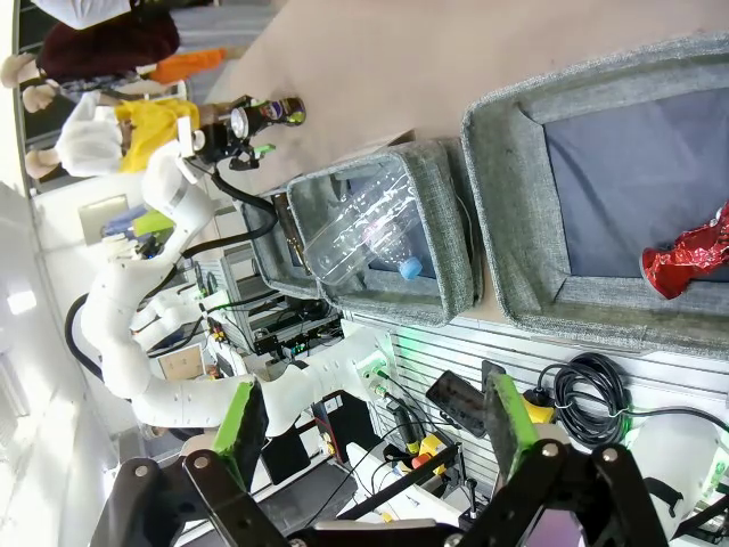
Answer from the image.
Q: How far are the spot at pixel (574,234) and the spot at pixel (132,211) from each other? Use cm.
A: 620
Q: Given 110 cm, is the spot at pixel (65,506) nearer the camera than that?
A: No.
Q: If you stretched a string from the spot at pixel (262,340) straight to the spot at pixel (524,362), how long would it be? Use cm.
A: 211
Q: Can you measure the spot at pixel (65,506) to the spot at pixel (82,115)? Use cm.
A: 302
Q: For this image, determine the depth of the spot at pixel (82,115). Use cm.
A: 190
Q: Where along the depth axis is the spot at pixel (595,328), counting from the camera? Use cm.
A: 33
